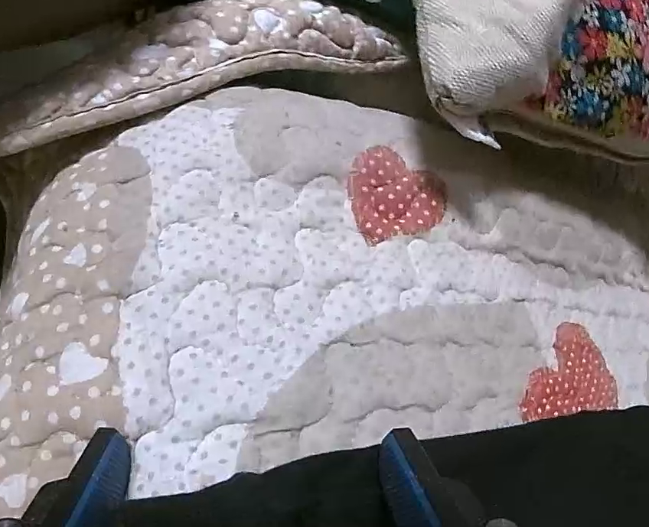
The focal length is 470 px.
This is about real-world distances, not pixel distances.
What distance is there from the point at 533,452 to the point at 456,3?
0.16 metres

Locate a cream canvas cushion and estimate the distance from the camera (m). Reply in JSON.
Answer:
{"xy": [556, 11], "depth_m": 0.155}

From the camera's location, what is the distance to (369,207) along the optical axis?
17.5cm

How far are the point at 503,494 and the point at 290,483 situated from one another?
0.07 meters

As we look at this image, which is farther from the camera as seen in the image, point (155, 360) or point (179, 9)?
point (179, 9)

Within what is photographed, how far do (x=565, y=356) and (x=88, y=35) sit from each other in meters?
0.26

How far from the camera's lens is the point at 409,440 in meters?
0.11

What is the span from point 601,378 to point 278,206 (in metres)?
0.18

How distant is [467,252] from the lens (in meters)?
0.19

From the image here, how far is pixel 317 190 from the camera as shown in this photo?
17.0cm

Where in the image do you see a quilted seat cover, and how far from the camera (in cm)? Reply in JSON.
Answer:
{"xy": [258, 271], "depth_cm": 14.3}

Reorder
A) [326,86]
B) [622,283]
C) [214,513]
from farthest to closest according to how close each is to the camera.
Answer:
[622,283], [326,86], [214,513]

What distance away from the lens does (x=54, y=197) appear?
15.1 cm

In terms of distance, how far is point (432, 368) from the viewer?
0.15 m

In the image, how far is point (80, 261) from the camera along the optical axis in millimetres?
133

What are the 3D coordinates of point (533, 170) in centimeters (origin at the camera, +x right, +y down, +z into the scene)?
(11.1, -5.0, 23.0)

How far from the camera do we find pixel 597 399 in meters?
0.19

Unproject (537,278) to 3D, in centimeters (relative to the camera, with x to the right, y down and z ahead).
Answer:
(10.1, 0.5, 20.7)

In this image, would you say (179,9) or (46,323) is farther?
(179,9)
